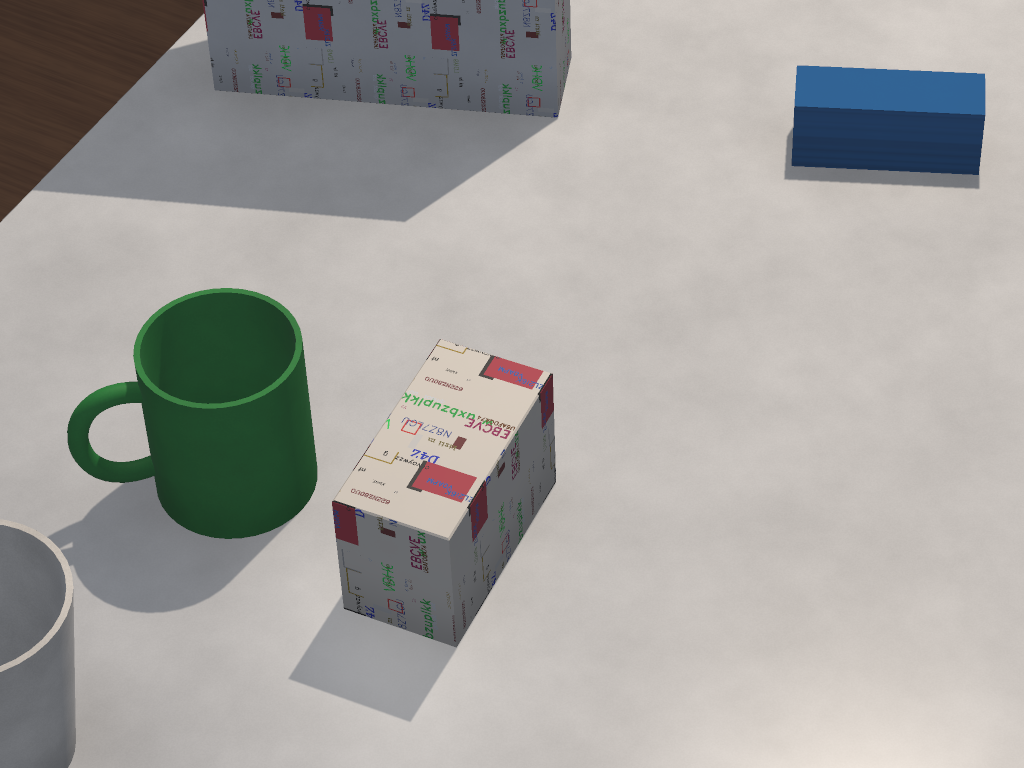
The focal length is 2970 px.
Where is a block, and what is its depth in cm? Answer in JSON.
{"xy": [888, 119], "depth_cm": 153.8}
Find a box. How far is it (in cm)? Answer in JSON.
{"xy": [446, 492], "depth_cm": 131.4}
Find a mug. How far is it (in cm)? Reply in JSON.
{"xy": [217, 445], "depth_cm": 135.3}
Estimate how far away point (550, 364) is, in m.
1.473
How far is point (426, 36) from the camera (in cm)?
157.3
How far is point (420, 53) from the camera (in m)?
1.582
